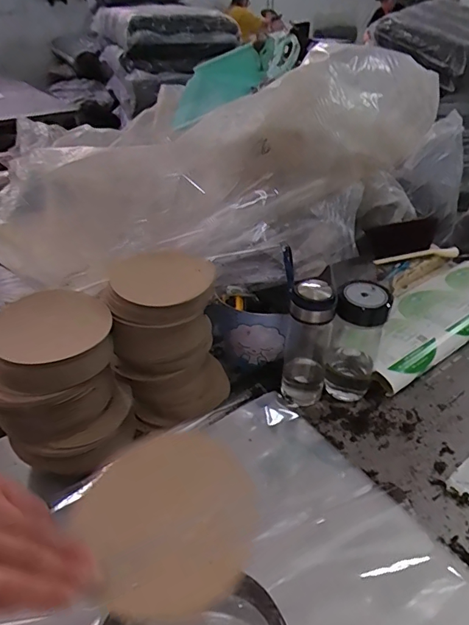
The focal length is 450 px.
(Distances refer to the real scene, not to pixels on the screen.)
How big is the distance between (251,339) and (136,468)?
14.54 inches

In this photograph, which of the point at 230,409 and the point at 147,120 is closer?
the point at 230,409

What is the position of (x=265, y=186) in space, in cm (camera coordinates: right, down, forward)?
(6.0, -24.5, 87.4)

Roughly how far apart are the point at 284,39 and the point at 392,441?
92.2 centimetres

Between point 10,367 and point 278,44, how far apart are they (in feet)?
3.13

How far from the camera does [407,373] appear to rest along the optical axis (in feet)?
2.38

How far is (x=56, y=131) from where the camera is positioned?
46.16 inches

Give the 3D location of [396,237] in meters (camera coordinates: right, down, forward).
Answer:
(0.318, -0.148, 0.887)

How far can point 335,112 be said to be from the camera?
0.85m

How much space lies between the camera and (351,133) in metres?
0.89

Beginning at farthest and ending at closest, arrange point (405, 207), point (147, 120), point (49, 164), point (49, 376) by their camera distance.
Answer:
point (147, 120), point (405, 207), point (49, 164), point (49, 376)

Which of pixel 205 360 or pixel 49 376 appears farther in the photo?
pixel 205 360

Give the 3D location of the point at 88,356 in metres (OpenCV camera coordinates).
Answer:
(-0.168, 0.051, 0.519)

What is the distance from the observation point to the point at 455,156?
1.04 m

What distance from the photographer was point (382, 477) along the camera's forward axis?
1.965ft

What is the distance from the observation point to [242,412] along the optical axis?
68.9 centimetres

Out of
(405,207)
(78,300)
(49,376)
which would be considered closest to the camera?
(49,376)

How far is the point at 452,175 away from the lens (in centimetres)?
106.8

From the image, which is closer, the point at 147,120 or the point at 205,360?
the point at 205,360

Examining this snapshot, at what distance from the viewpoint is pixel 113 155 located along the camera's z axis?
2.656 feet

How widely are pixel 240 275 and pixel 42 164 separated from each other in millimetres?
410

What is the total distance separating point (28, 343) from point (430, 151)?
0.94 m

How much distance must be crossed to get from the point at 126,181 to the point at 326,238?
0.41m
